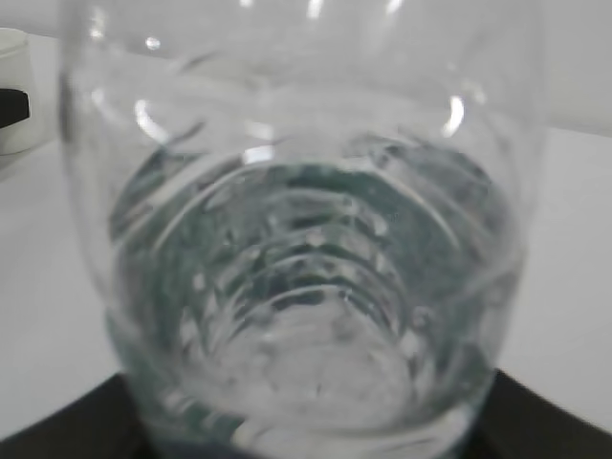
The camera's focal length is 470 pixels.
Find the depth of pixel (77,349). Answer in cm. 23.9 centimeters.
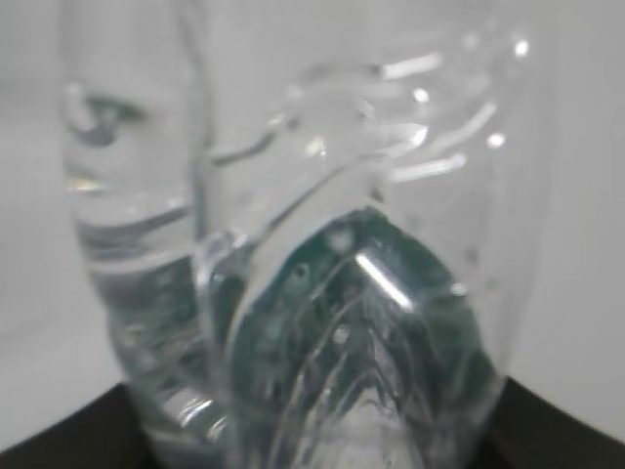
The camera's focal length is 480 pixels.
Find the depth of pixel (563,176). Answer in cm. 32.8 centimeters.
